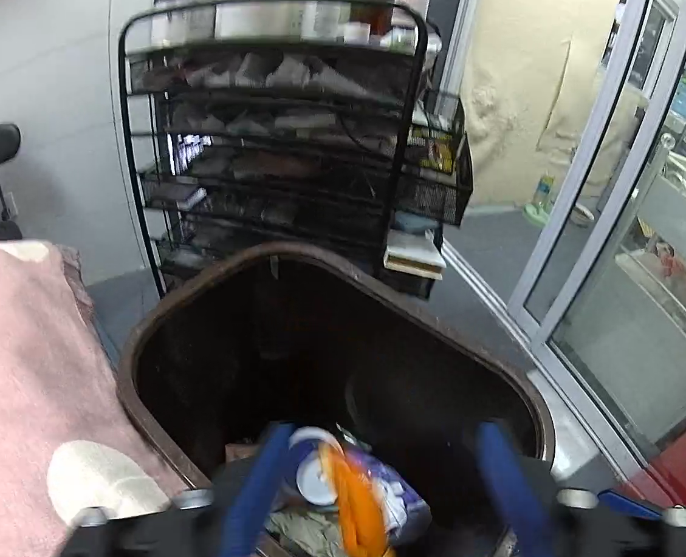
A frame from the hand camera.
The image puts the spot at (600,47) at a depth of 1.284 metres.
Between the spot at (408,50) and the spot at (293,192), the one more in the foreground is the spot at (408,50).
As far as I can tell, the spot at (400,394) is 0.345 metres from the camera.
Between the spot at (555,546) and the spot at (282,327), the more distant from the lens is the spot at (282,327).
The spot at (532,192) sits 1.830 metres from the camera.
